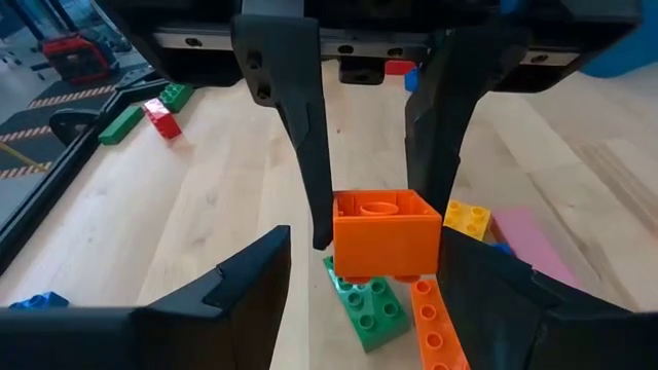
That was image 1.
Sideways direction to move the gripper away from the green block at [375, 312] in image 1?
Left.
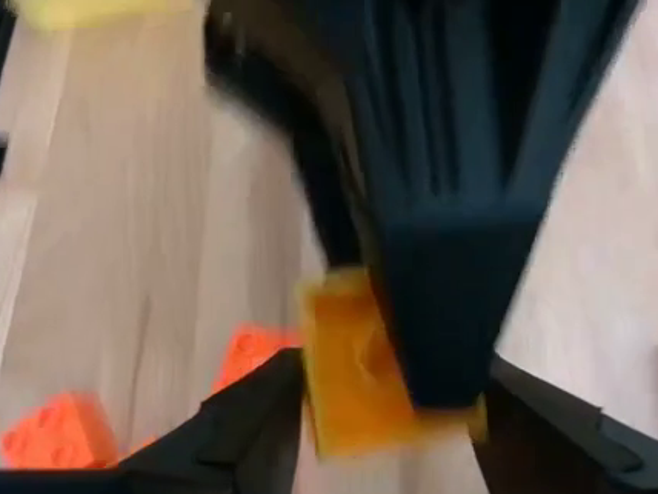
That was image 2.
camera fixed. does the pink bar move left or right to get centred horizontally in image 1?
Left.
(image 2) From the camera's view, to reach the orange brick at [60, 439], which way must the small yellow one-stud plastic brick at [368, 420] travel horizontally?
Left.
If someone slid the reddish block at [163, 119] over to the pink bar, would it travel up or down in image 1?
Down.
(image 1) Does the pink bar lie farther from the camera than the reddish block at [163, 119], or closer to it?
Closer.
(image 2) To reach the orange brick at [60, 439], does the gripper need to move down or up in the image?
Down.
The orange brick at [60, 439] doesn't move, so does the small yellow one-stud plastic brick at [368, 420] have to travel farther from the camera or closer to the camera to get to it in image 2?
Farther.
